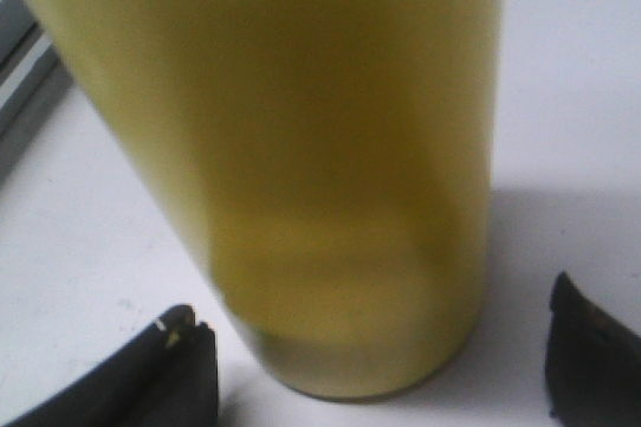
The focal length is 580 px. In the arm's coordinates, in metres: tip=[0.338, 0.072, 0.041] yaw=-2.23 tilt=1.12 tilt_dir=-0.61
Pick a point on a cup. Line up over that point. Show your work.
Cup: pixel (289, 69)
Spot straight below the gripper: (380, 345)
Gap right in the picture ≈ -0.001 m
Gap up in the picture ≈ -0.005 m, after correcting for the viewing angle (in raw pixels, the point is above the landing spot)
Picture right, in the arm's axes = (cos(yaw), sin(yaw)) = (cos(-2.23), sin(-2.23)) = (-0.612, -0.790)
Picture up, in the arm's axes = (-sin(yaw), cos(yaw)) = (0.790, -0.612)
Move = gap right × picture right + gap up × picture up = -0.001 × (-0.612, -0.790) + (-0.005) × (0.790, -0.612) = (-0.003, 0.004) m
Target = tip + move = (0.338, 0.072) + (-0.003, 0.004) = (0.335, 0.076) m
Distance to move = √((-0.003)² + 0.004²) = 0.005 m
Lined up already (within 0.02 m)? 0.005 < 0.02, so yes
